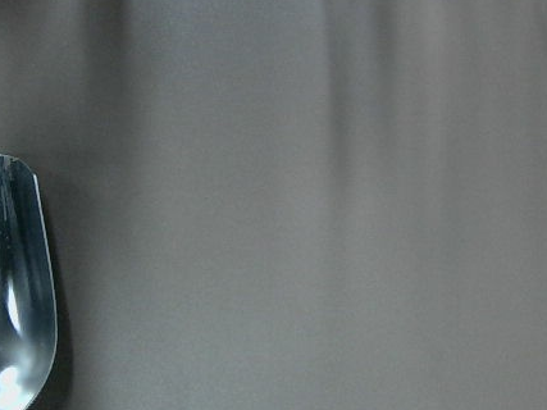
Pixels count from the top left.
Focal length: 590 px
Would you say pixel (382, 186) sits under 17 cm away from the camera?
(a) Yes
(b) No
b
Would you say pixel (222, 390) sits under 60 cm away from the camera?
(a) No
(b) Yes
b
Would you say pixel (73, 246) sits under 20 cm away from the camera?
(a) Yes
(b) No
b
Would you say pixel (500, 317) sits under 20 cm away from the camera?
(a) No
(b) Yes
a
